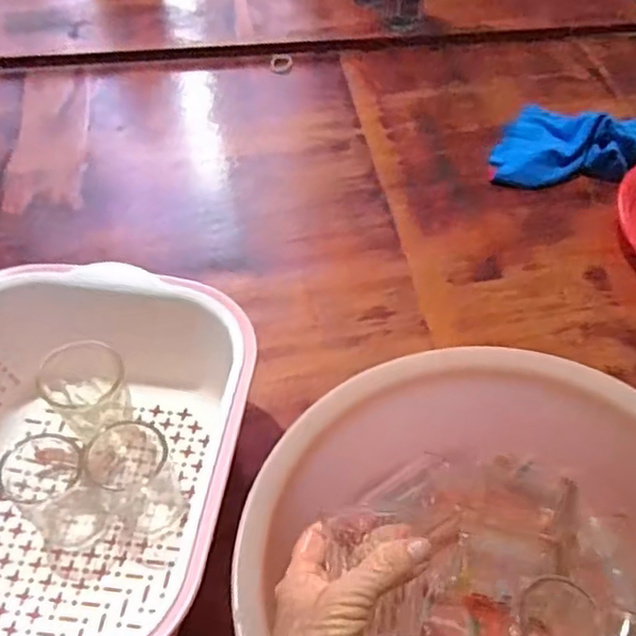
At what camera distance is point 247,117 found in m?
0.870

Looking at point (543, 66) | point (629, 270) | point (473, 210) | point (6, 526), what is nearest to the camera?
point (6, 526)

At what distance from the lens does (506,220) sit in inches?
28.87

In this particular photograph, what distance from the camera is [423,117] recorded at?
0.871 meters

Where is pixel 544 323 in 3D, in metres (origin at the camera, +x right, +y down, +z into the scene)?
(0.220, 0.008, 0.639)

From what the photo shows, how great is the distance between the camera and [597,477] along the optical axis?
0.490m

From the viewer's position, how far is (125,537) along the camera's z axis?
1.630ft

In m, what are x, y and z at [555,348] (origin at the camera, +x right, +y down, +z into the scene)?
(0.225, 0.030, 0.621)

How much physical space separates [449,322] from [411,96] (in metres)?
0.375

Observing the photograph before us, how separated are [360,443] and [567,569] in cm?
17.8

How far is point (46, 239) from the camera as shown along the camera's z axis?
2.468 ft

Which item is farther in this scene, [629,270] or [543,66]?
[543,66]

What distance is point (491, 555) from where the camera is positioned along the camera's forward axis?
478 mm

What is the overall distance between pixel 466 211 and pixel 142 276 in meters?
0.371

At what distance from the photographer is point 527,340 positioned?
628 millimetres

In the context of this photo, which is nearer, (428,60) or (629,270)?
(629,270)

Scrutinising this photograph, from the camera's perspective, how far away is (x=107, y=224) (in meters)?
0.766

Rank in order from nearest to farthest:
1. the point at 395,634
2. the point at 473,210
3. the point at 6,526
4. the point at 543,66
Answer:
the point at 395,634, the point at 6,526, the point at 473,210, the point at 543,66

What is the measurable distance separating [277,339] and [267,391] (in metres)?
0.061

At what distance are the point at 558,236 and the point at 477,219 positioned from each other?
8.7 cm

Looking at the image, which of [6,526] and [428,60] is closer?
[6,526]

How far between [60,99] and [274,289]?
40.4cm

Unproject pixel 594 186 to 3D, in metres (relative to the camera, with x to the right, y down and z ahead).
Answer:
(0.318, -0.146, 0.776)
